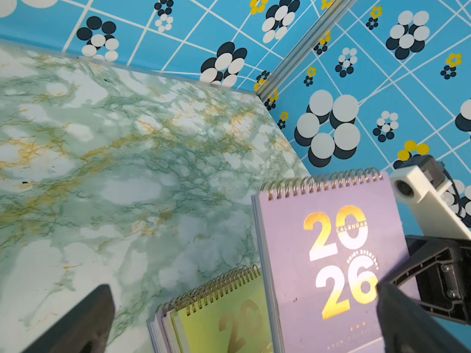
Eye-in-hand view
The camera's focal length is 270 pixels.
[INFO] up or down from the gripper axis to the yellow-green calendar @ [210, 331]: down
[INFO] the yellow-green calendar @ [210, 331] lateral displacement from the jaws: 3.2 centimetres left
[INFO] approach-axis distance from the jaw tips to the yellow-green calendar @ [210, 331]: 10.7 centimetres
